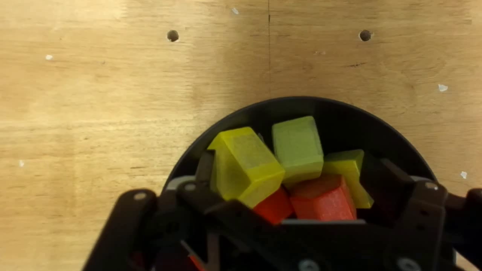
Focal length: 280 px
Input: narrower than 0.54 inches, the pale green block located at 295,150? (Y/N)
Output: N
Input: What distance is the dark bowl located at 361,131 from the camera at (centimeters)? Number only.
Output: 17.1
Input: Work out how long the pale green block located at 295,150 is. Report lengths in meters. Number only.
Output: 0.041
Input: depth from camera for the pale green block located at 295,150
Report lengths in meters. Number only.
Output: 0.175
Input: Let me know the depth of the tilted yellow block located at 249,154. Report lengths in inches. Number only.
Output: 6.5
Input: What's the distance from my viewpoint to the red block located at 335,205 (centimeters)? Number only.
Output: 16.6
